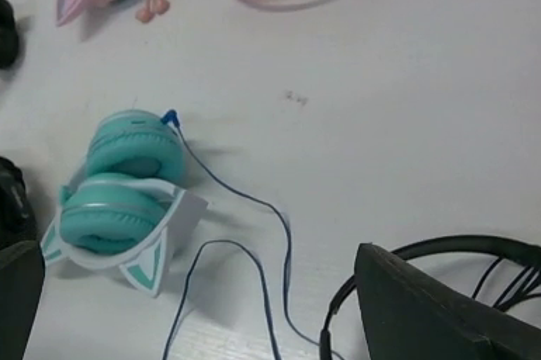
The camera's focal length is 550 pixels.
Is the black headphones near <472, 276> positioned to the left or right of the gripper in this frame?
Right.
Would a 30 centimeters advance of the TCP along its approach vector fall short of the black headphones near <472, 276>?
No.
